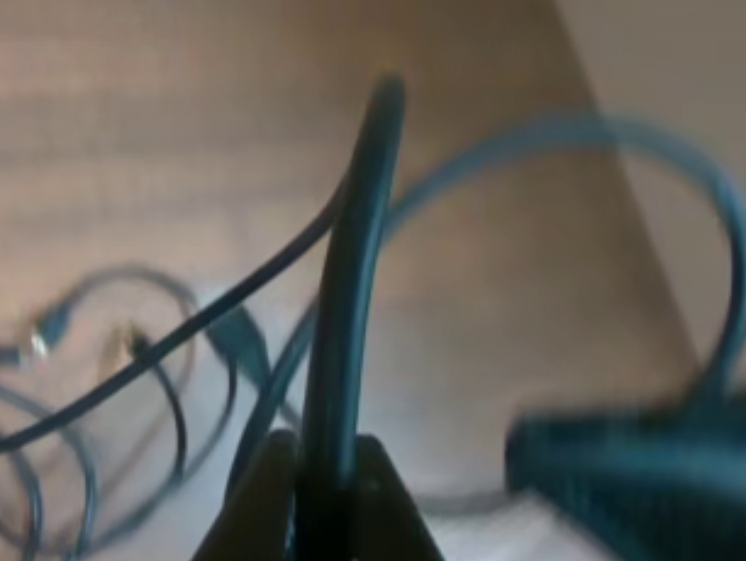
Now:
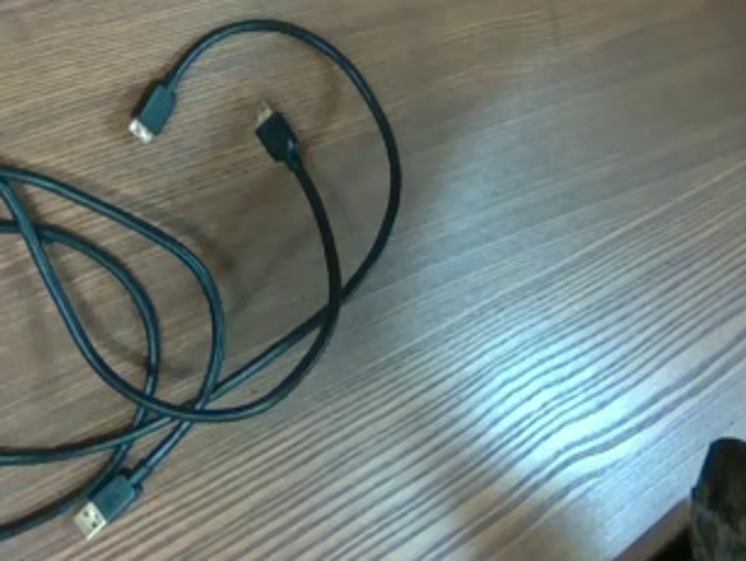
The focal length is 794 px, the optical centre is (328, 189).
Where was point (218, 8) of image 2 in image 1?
[104, 261]
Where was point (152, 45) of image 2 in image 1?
[52, 284]
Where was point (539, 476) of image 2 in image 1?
out of view
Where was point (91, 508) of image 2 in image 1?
out of view
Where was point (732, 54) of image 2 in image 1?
[503, 304]
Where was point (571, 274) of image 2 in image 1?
hidden
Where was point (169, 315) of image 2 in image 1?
[50, 492]
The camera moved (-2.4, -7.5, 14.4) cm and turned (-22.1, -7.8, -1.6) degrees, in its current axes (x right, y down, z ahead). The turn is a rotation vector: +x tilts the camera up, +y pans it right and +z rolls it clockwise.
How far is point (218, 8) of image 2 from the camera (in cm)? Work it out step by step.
In image 1: (104, 261)
Lens distortion: small
Corrected for the turn = (104, 261) rotated by (22.1, 7.8, 1.6) degrees = (214, -56)
Disparity in y = -56 - 8 = -64 px
Pixels from centre = -56 - 189 = -245 px
Depth = (focal length * move down - pixels from centre * move ahead) / disparity = (794 * (-7.5) - (-245) * 14.4) / (-64) = (-5955 - (-3528)) / (-64) = -2427 / (-64) = 37.9 cm
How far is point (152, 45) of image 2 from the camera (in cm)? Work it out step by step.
In image 1: (52, 284)
Lens distortion: small
Corrected for the turn = (52, 284) rotated by (22.1, 7.8, 1.6) degrees = (165, -32)
Disparity in y = -32 - 45 = -77 px
Pixels from centre = -32 - 189 = -221 px
Depth = (focal length * move down - pixels from centre * move ahead) / disparity = (794 * (-7.5) - (-221) * 14.4) / (-77) = (-5955 - (-3182.4)) / (-77) = -2772.6 / (-77) = 36.0 cm
